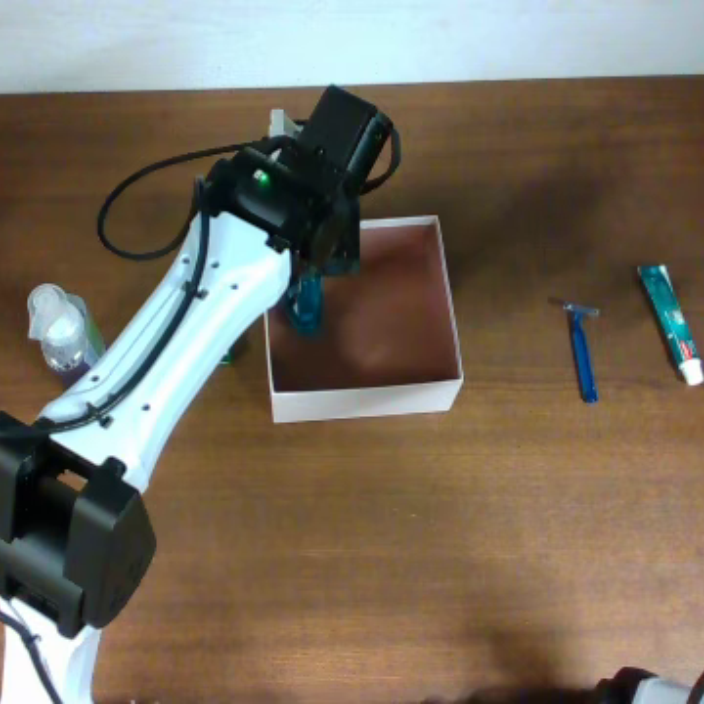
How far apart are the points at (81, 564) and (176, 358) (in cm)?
12.3
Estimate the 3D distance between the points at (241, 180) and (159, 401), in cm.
15.6
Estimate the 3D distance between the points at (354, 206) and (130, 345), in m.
0.296
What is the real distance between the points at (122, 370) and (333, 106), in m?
0.246
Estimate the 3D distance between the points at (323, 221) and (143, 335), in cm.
13.8
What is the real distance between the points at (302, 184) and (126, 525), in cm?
23.6
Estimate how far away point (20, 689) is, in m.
0.604
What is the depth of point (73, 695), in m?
0.625
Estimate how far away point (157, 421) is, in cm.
49.2
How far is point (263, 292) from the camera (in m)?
0.548
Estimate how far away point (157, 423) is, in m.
0.493
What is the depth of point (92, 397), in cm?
48.9
